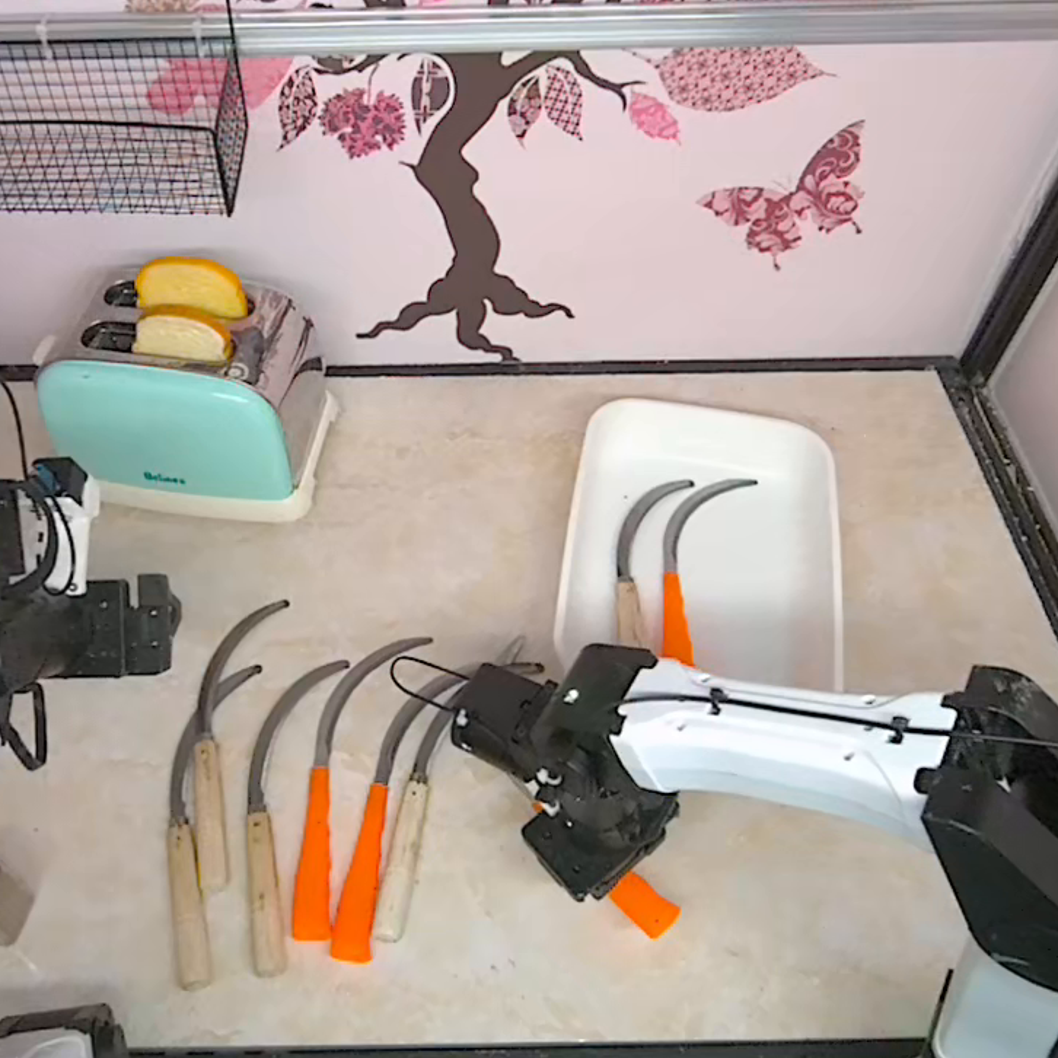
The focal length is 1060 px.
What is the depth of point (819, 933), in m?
0.84
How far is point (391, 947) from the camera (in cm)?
82.8
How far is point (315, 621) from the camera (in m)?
1.03
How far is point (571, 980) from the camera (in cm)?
81.9
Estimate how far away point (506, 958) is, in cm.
83.0
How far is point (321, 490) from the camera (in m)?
1.12
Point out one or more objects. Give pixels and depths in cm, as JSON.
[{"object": "mint green toaster", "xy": [241, 437], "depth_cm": 101.1}, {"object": "wooden handle sickle", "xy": [187, 896], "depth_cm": 84.5}, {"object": "pale bread slice", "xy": [168, 338], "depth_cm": 99.9}, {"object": "yellow bread slice", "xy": [229, 300], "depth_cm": 103.5}]
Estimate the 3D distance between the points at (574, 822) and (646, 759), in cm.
14.7
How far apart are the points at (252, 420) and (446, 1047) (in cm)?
54.7
